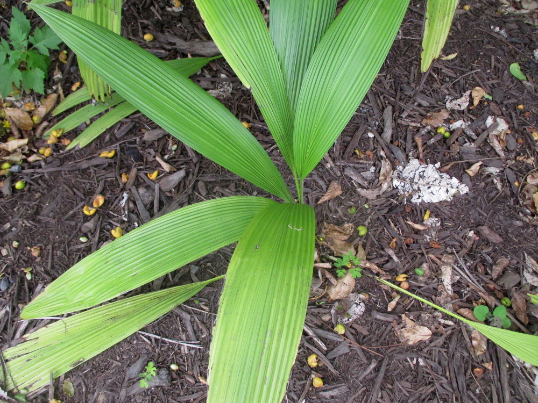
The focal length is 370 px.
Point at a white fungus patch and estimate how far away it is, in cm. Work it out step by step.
Pixel: (426, 182)
Edge pixels: (394, 176), (467, 191)
Size in pixels = √((467 - 394)² + (191 - 176)²) = 75 px
Actual size ≈ 12.5 cm
Distance = focal length × actual size / size in pixels = 370 × 12.5 / 75 = 61.7 cm
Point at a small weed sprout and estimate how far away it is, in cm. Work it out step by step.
Pixel: (494, 316)
Edge pixels: (473, 309), (511, 322)
Size in pixels = √((511 - 473)² + (322 - 309)²) = 40 px
Actual size ≈ 6.1 cm
Distance = focal length × actual size / size in pixels = 370 × 6.1 / 40 = 56.4 cm
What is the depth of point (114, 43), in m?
0.450
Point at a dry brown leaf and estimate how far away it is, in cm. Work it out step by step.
Pixel: (338, 238)
Edge pixels: (323, 222), (354, 254)
Size in pixels = √((354 - 323)² + (254 - 222)²) = 45 px
Actual size ≈ 7.2 cm
Distance = focal length × actual size / size in pixels = 370 × 7.2 / 45 = 59.2 cm
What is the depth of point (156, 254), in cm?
45.6
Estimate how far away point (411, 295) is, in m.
0.564
